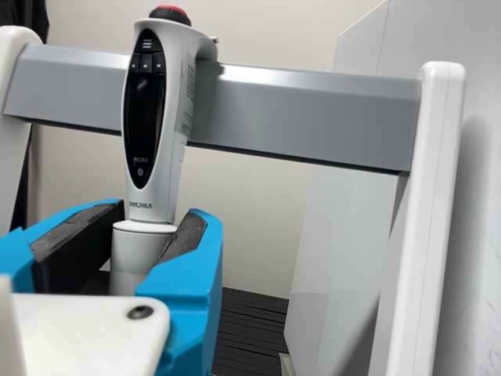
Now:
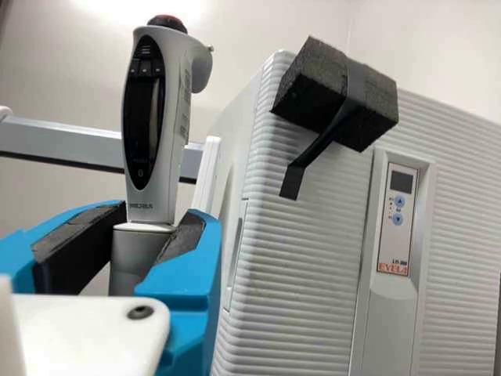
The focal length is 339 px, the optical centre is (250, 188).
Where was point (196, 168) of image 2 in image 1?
[410, 143]
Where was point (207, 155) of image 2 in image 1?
[435, 112]
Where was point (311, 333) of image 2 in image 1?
out of view
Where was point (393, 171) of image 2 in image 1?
out of view
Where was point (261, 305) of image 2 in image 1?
out of view
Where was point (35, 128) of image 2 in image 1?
[80, 69]
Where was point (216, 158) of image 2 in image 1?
[460, 119]
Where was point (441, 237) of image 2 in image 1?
out of view
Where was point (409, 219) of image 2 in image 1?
out of view
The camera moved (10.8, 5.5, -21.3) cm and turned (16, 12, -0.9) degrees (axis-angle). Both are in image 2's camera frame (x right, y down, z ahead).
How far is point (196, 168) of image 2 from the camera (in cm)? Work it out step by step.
In image 1: (410, 143)
Lens distortion: small
Without the rotation = (410, 143) rotated by (-16, -12, 0.9) degrees = (330, 240)
Shift in x = 330 − 196 = 134 px
Pixels from centre = 330 − 250 = 80 px
Depth = (focal length × move right − pixels from centre × move ahead) / shift = (339 × 10.8 − 80 × (-21.3)) / 134 = (3661.2 − (-1704)) / 134 = 5365.2 / 134 = 40.0 cm
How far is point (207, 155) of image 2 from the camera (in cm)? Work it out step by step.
In image 1: (435, 112)
Lens distortion: small
Without the rotation = (435, 112) rotated by (-16, -12, 0.9) degrees = (349, 213)
Shift in x = 349 − 207 = 142 px
Pixels from centre = 349 − 250 = 99 px
Depth = (focal length × move right − pixels from centre × move ahead) / shift = (339 × 10.8 − 99 × (-21.3)) / 142 = (3661.2 − (-2108.7)) / 142 = 5769.9 / 142 = 40.6 cm
